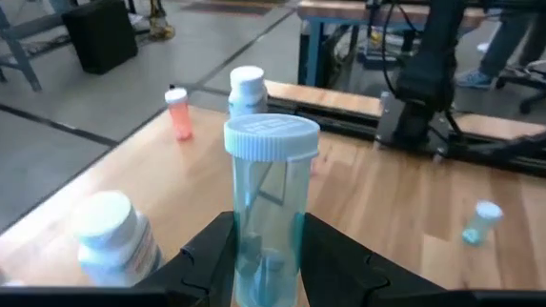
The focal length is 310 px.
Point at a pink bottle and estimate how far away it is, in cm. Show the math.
Pixel: (176, 95)
Opposite edges: (175, 89), (182, 139)
Span in the image = √((182 - 175)² + (139 - 89)²) = 50 px
True span ≈ 6.5 cm
Depth = focal length · true span / span in the image = 310 · 6.5 / 50 = 40.3 cm
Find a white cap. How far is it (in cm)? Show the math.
Pixel: (265, 137)
Opposite edges: (225, 137), (317, 137)
Span in the image = 317 - 225 = 92 px
True span ≈ 2.6 cm
Depth = focal length · true span / span in the image = 310 · 2.6 / 92 = 8.8 cm
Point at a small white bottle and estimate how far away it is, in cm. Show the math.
Pixel: (248, 95)
Opposite edges: (231, 91), (266, 91)
Span in the image = 266 - 231 = 35 px
True span ≈ 4.1 cm
Depth = focal length · true span / span in the image = 310 · 4.1 / 35 = 36.3 cm
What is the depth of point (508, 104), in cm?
214.6
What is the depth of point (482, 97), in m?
2.235
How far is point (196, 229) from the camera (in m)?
0.292
